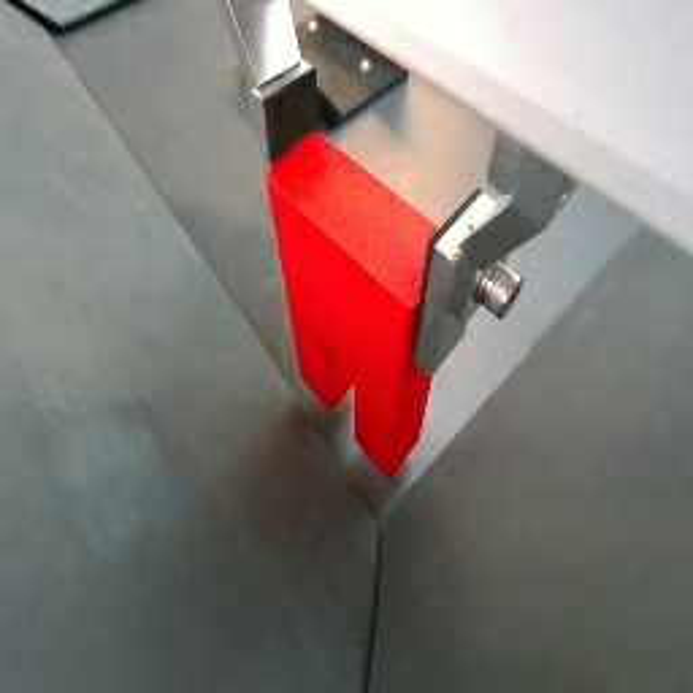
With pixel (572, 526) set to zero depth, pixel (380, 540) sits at 5.7 cm.
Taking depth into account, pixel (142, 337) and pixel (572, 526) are 17.5 cm apart.
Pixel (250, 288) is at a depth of 27.5 cm.
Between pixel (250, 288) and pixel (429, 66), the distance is 21.2 cm.
